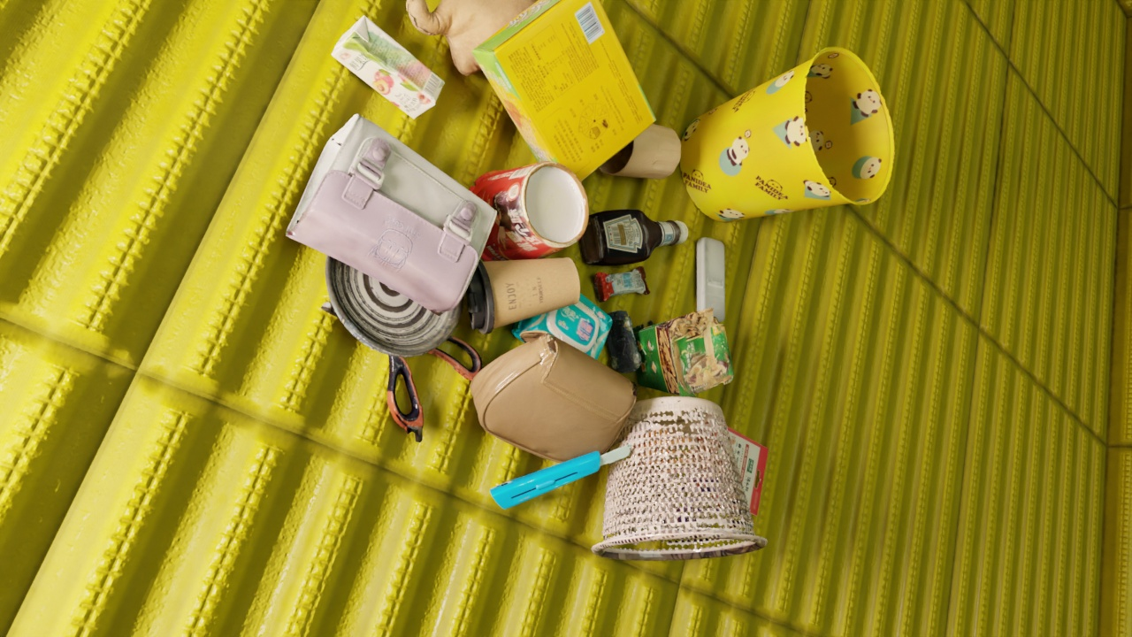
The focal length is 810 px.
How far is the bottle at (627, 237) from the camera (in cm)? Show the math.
Endpoints: (581, 237), (687, 237)
Physical size ~ 15.6 cm
Size in pixels = 687 - 581 = 106 px
Depth = focal length * physical size / size in pixels = 810 * 15.6 / 106 = 119.2 cm
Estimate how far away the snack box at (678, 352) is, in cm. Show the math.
Endpoints: (636, 373), (733, 373)
Physical size ~ 14.1 cm
Size in pixels = 733 - 636 = 97 px
Depth = focal length * physical size / size in pixels = 810 * 14.1 / 97 = 117.7 cm
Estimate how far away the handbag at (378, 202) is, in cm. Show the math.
Endpoints: (313, 171), (480, 257)
Physical size ~ 20.9 cm
Size in pixels = sqrt((480 - 313)**2 + (257 - 171)**2) = 188 px
Depth = focal length * physical size / size in pixels = 810 * 20.9 / 188 = 90.0 cm
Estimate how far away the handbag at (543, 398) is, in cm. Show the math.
Endpoints: (486, 365), (618, 437)
Physical size ~ 18.7 cm
Size in pixels = sqrt((618 - 486)**2 + (437 - 365)**2) = 150 px
Depth = focal length * physical size / size in pixels = 810 * 18.7 / 150 = 101.0 cm
